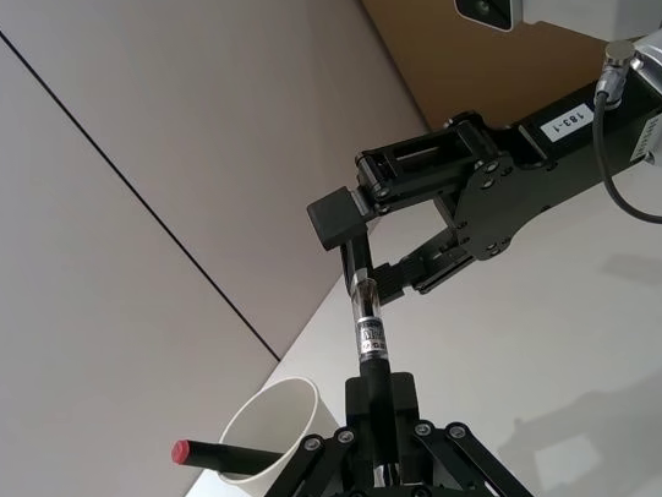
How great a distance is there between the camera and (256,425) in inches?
15.01

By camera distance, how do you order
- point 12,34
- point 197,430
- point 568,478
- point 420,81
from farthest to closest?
point 420,81 > point 197,430 > point 12,34 > point 568,478

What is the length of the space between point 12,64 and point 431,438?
515 millimetres

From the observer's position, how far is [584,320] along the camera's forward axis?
1.351ft

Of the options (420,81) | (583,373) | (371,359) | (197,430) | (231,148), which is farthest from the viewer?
(420,81)

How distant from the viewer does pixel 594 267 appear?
0.456m

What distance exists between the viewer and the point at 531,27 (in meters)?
0.699

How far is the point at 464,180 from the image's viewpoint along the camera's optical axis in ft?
0.711

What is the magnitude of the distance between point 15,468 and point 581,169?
49.2 cm

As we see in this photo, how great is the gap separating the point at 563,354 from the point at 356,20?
670mm

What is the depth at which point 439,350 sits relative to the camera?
48.0cm

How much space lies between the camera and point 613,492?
29.4 cm

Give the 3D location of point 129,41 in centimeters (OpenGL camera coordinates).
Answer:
(-22.8, 23.5, -54.5)

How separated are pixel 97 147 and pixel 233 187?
0.535 ft

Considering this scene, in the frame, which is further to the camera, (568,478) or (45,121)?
(45,121)

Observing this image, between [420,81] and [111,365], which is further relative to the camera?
[420,81]

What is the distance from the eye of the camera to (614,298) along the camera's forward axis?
1.354ft

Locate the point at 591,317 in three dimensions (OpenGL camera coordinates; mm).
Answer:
(228, -60, -410)

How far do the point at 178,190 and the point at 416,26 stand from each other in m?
0.506

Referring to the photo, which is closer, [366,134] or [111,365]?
[111,365]

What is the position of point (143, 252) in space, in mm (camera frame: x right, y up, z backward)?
(-200, -4, -529)

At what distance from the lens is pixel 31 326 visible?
1.475 feet

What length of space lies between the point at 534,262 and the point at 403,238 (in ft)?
0.767
